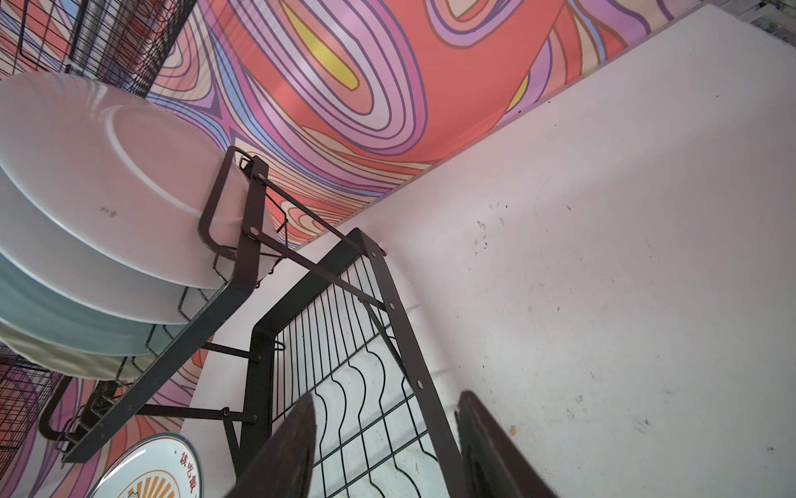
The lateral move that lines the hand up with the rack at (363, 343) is 0.022 m left.
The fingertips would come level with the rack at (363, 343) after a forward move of 0.233 m.
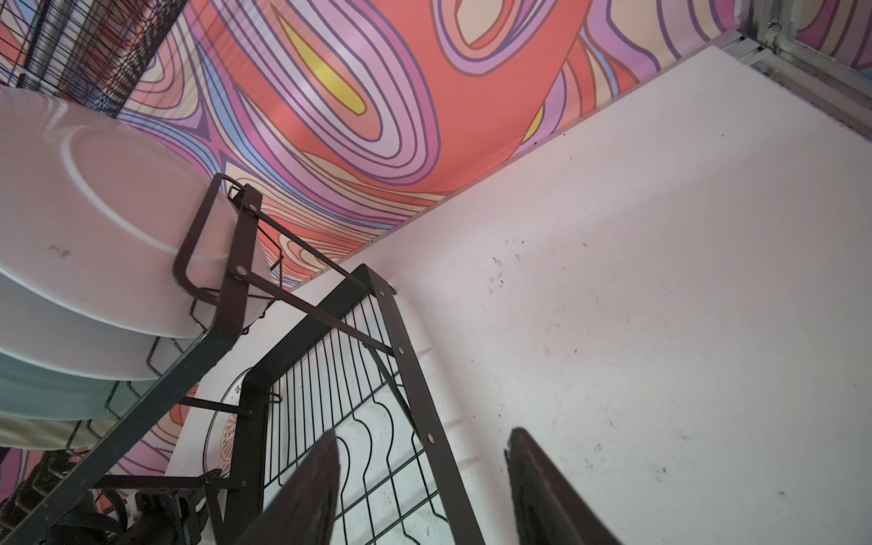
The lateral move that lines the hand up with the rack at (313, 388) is 0.151 m left.
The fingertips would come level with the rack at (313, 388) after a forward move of 0.272 m.
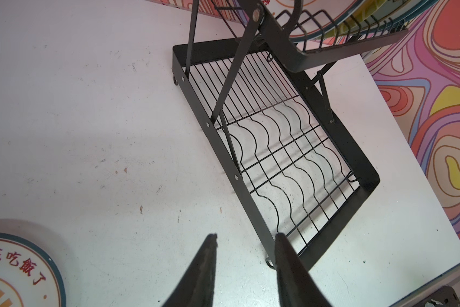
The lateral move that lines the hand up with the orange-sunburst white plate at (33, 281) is 0.235 m left.
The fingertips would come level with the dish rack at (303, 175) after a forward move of 0.258 m.
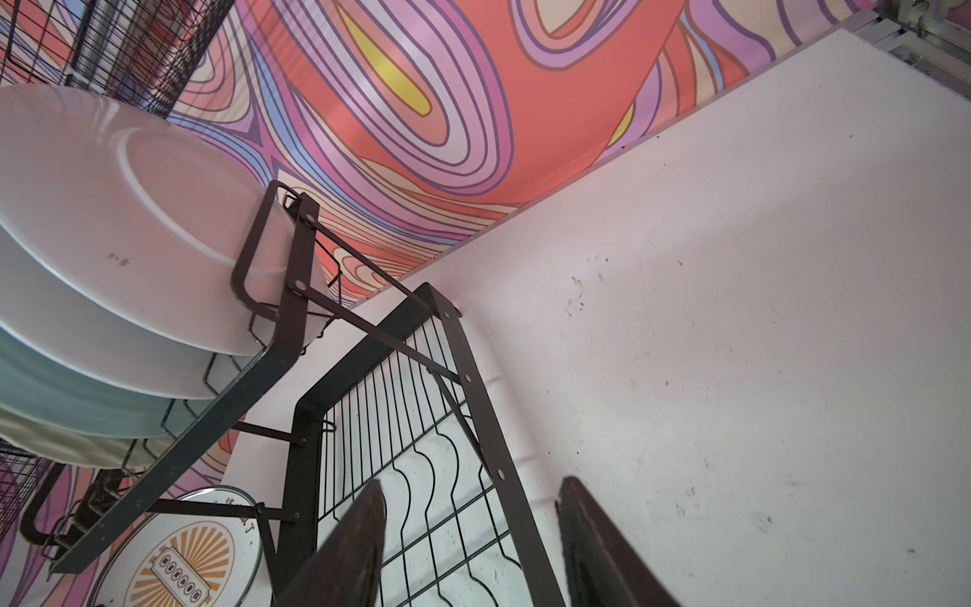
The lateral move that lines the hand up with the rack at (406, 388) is 0.074 m left.
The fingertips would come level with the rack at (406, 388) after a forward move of 0.291 m.
